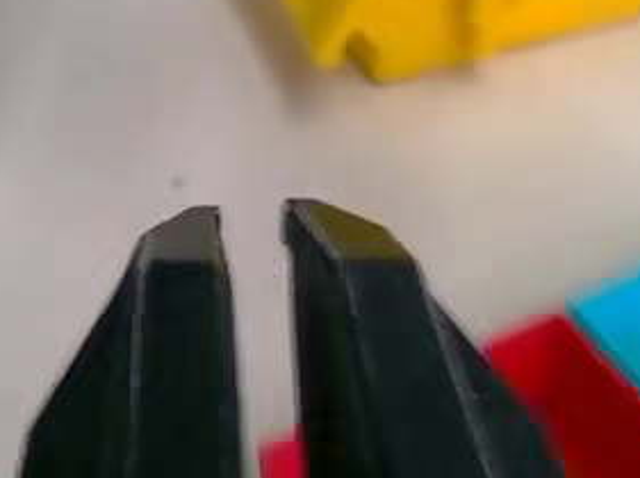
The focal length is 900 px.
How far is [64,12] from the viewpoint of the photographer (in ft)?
1.158

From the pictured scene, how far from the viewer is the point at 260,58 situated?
32.8 centimetres

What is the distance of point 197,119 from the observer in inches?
12.09

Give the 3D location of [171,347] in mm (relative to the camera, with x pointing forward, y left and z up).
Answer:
(68, 11, -8)

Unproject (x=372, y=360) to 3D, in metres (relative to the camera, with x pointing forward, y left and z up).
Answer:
(0.069, -0.004, -0.009)

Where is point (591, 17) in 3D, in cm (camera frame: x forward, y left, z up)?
(32.6, -9.3, 7.8)

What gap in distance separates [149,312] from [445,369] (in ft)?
0.076

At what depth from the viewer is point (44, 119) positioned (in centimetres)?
30.9

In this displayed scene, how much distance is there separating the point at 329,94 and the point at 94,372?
254mm

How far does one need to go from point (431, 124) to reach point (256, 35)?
0.080m

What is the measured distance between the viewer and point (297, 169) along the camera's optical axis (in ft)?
0.948

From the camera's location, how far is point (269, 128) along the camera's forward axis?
302 millimetres

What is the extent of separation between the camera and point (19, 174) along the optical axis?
291 mm

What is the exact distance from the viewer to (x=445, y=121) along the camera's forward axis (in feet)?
0.991

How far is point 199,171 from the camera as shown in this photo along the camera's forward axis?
0.289m
